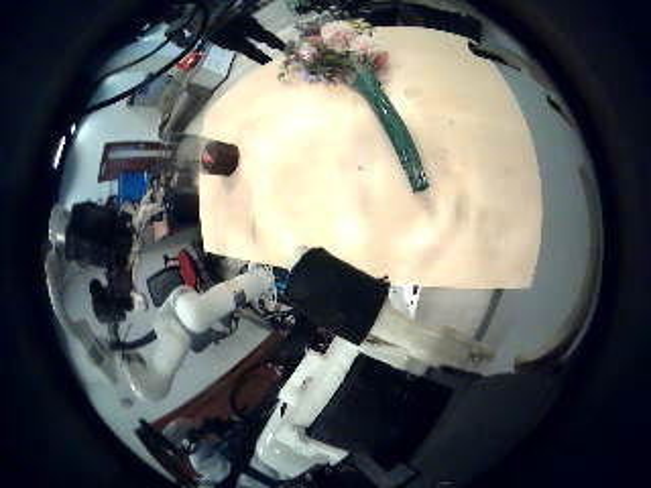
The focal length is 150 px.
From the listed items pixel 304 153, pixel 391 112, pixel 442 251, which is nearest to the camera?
pixel 391 112

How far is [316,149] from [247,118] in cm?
32.6

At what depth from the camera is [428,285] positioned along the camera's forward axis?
0.28 m

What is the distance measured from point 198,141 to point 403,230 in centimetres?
58.7

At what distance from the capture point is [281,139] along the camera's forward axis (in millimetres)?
368

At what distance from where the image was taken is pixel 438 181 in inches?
9.48

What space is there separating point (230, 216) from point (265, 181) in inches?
8.47

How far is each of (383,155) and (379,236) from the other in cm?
17.0

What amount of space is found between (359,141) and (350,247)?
23.4cm

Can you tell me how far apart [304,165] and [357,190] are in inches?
5.79

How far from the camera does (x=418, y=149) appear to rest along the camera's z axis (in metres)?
0.24

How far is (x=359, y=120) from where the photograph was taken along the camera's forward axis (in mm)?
279

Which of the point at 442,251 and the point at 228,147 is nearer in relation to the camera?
the point at 442,251

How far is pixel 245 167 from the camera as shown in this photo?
0.45 metres

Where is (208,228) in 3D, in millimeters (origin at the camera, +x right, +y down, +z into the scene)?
(-519, -54, 613)

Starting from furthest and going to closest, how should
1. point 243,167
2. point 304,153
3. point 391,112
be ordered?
point 243,167 → point 304,153 → point 391,112

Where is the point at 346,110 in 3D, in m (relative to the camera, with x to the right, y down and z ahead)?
(0.059, -0.296, 0.283)

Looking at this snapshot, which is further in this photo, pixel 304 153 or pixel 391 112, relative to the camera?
pixel 304 153

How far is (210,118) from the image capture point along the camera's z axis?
506 mm

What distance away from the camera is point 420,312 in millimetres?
920

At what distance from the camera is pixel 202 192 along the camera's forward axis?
59.5 centimetres

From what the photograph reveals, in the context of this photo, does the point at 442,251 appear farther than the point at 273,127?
No

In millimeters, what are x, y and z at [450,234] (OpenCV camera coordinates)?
(257, -11, 248)
